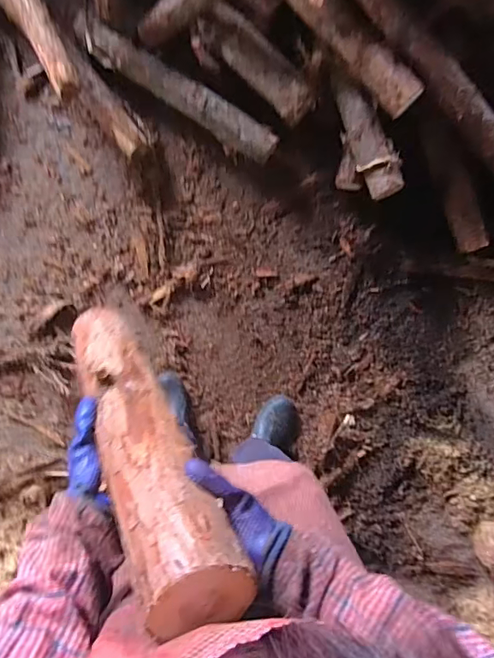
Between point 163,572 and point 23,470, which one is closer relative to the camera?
point 163,572

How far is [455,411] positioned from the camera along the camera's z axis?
53.35 inches

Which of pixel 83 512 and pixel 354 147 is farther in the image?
pixel 354 147

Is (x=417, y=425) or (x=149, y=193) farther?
(x=417, y=425)

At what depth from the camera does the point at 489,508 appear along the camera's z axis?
4.592ft

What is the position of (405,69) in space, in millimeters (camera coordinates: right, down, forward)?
(324, -530, 1069)

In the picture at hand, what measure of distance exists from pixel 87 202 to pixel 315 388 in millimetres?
754

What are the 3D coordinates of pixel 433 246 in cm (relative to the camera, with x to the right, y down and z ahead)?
(47.3, -20.6, 128.6)

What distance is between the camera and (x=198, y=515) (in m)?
0.405

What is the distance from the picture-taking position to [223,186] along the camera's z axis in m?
1.235

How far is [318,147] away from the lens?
122.5 cm

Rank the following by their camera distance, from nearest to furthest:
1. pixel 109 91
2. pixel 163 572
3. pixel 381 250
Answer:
pixel 163 572, pixel 109 91, pixel 381 250

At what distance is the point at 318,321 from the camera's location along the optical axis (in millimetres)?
1289

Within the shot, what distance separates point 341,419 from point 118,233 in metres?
0.758

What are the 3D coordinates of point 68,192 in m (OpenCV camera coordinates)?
(-0.441, -0.331, 1.204)

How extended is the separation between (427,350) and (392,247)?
29.2cm

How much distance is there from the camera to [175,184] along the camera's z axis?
1220 mm

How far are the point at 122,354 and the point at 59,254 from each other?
2.284 ft

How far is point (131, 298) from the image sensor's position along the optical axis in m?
1.242

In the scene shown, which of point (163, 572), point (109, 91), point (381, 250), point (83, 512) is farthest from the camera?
point (381, 250)

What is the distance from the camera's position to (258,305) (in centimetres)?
127.9

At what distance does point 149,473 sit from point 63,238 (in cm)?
93.0

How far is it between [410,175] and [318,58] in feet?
1.115
